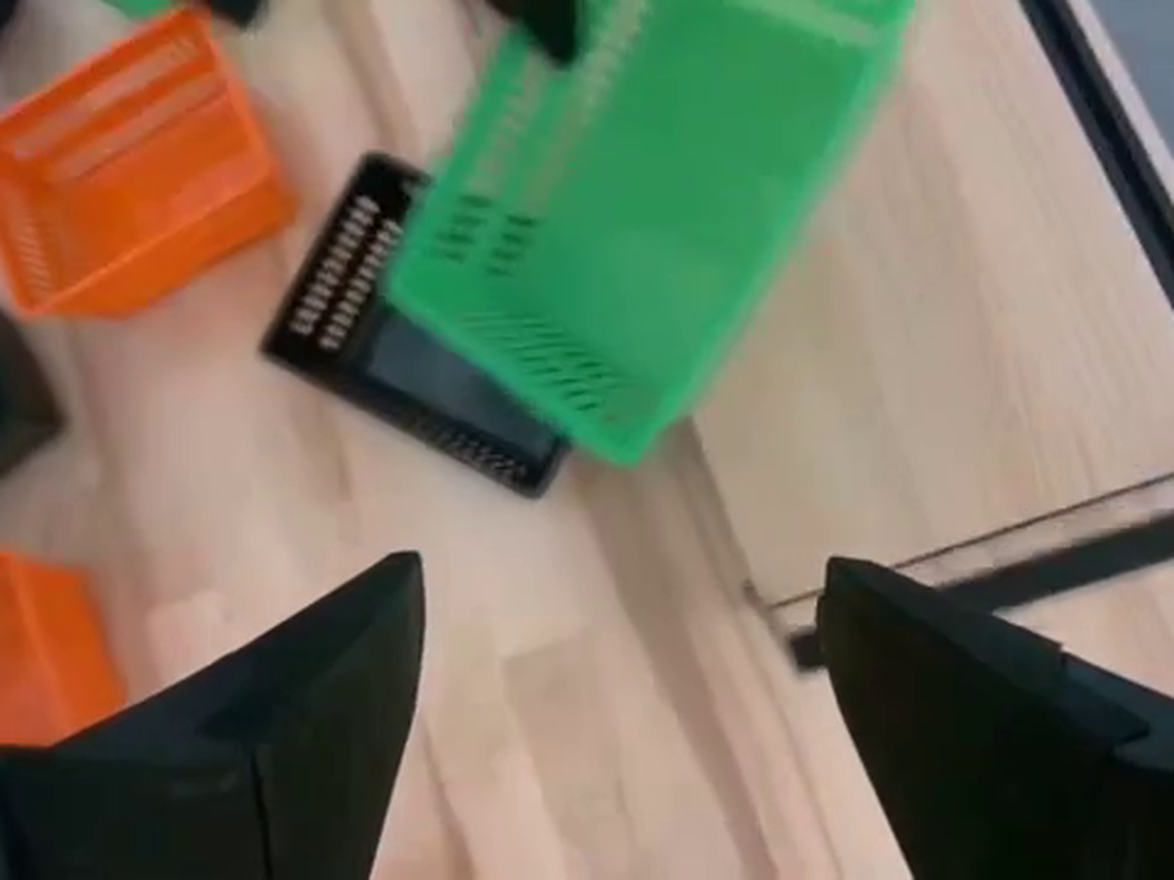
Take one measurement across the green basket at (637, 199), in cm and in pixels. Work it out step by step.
Real size ≈ 11.0 cm
Opposite edges: (486, 65), (789, 250)
Apparent size = √((789 − 486)² + (250 − 65)²) = 355 px
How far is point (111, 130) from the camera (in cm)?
43.7
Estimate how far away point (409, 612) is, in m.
0.095
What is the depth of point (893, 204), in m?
0.341
